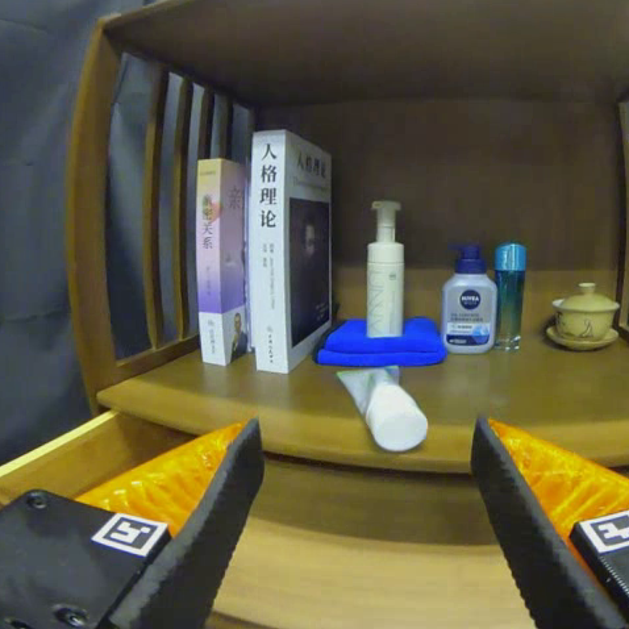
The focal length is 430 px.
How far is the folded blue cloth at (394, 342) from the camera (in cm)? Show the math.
Actual size ≈ 12.3 cm
Edge pixels: (322, 344), (441, 341)
Apparent size = √((441 − 322)² + (344 − 341)²) = 119 px
Distance from the camera = focal length × actual size ÷ apparent size = 430 × 12.3 ÷ 119 = 44.4 cm
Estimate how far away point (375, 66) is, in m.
0.449
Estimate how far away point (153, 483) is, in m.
0.092
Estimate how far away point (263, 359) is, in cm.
40.4
